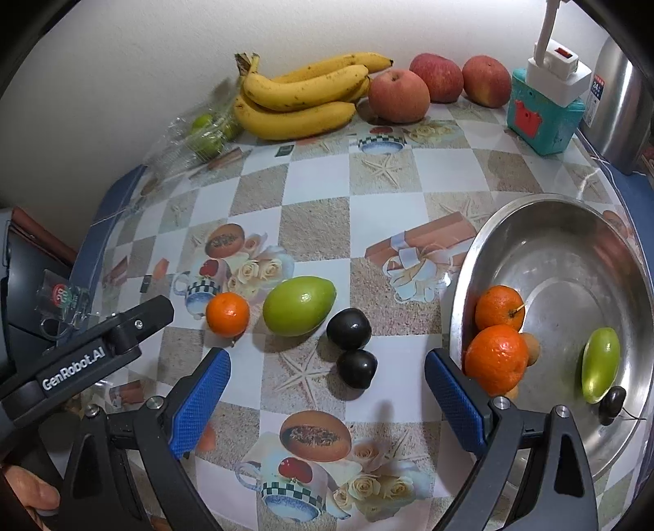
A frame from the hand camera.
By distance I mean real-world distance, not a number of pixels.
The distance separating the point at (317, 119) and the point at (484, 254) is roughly 23.2 centimeters.
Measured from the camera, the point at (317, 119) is 24.9 centimeters away.
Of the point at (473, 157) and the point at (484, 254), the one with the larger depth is the point at (473, 157).
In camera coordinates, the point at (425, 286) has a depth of 17.4 centimeters.
